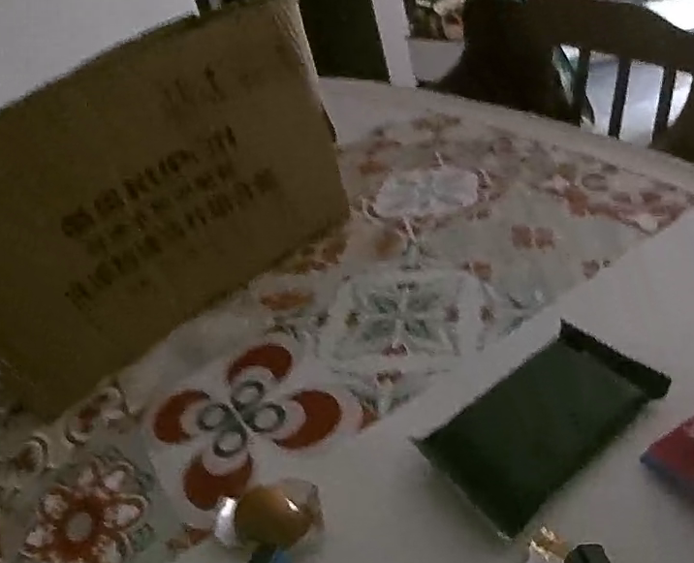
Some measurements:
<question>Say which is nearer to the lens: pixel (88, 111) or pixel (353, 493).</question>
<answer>pixel (353, 493)</answer>
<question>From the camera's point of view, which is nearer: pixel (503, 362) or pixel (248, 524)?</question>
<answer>pixel (248, 524)</answer>
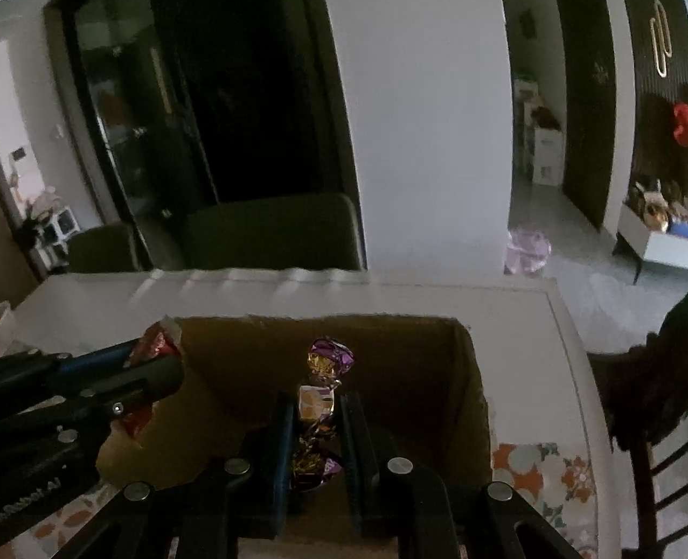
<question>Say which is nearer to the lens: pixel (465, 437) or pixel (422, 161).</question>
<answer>pixel (465, 437)</answer>
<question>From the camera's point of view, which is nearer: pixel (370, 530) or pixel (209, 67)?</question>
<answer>pixel (370, 530)</answer>
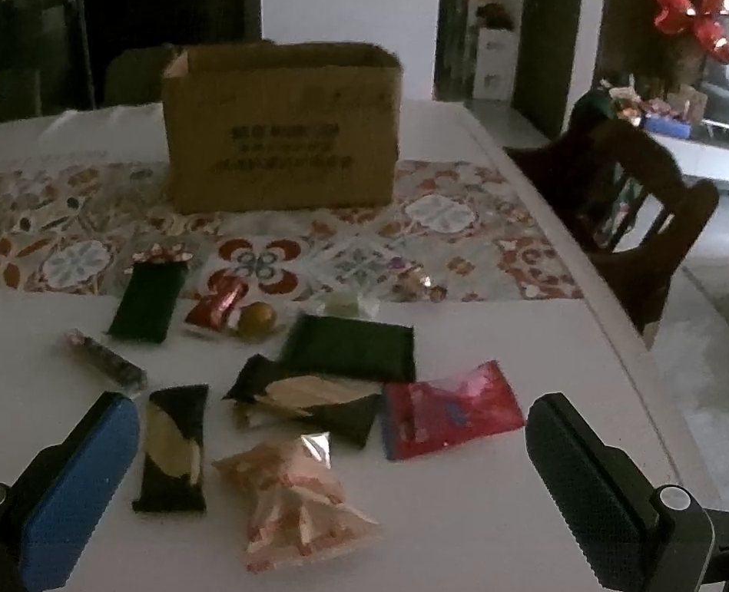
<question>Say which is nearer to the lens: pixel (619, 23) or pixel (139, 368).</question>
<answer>pixel (139, 368)</answer>
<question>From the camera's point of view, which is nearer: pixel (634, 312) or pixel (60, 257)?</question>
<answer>pixel (60, 257)</answer>
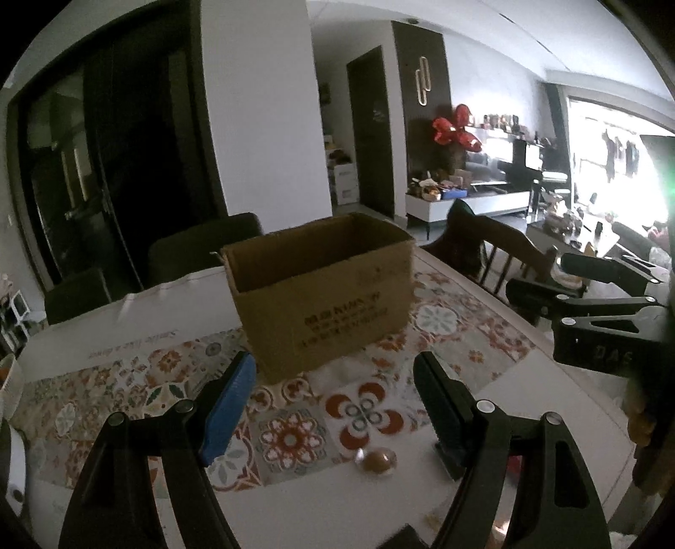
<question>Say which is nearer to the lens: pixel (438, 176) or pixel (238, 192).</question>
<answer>pixel (238, 192)</answer>
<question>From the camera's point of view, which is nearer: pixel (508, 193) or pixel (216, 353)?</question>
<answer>pixel (216, 353)</answer>
